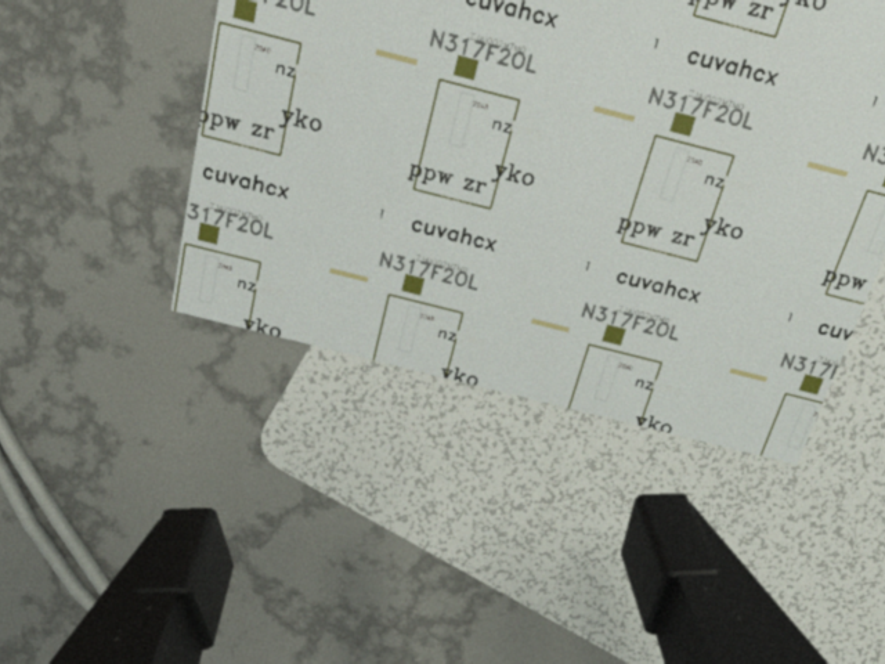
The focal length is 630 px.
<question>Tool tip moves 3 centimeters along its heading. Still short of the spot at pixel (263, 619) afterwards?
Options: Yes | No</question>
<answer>Yes</answer>
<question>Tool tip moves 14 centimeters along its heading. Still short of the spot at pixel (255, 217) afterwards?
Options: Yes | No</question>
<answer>No</answer>
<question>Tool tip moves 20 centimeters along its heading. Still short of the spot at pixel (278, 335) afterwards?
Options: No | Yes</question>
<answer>No</answer>
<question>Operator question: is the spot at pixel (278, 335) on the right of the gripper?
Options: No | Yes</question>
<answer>No</answer>
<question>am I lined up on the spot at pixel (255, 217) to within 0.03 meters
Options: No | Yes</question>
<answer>No</answer>
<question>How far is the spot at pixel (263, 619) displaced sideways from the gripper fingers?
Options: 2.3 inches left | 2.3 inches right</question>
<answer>2.3 inches left</answer>
